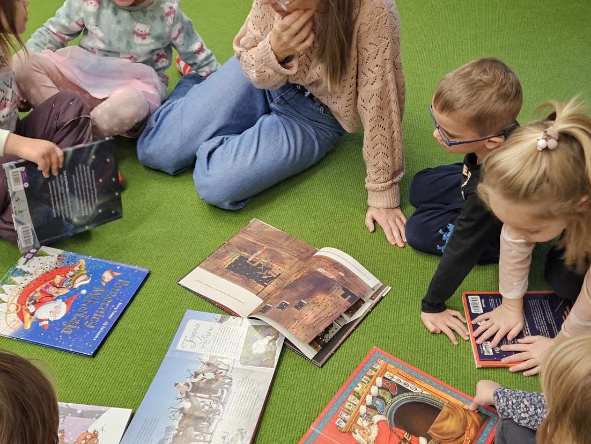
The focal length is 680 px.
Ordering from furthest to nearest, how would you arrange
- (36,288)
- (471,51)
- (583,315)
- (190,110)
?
(471,51), (190,110), (36,288), (583,315)

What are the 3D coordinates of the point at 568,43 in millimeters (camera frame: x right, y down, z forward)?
(1154, -755, 2775)

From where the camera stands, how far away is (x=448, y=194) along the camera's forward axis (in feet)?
6.07

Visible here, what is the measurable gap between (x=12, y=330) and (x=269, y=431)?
678 mm

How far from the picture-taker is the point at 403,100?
191cm

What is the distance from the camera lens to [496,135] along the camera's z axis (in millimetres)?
1544

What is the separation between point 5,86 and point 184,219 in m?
0.58

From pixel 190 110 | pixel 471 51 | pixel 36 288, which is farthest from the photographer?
pixel 471 51

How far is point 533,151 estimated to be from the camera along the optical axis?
119 centimetres

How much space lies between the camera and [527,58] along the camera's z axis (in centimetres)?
268

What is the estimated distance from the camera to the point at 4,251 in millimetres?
1937

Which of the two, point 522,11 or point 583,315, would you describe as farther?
point 522,11

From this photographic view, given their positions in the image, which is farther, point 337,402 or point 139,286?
point 139,286

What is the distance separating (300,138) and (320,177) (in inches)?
6.3

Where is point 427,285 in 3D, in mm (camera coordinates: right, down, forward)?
(355, 171, 1800)

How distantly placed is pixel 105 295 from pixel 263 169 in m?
0.56

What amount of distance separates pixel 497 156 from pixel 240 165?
920 millimetres

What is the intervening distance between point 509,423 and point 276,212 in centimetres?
94

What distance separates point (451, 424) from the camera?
56.9 inches

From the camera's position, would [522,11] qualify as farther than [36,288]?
Yes

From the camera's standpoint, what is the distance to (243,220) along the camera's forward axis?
2009 mm

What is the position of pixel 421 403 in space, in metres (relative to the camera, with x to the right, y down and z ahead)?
(0.28, 0.40, 1.49)

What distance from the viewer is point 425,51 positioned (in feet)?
8.93
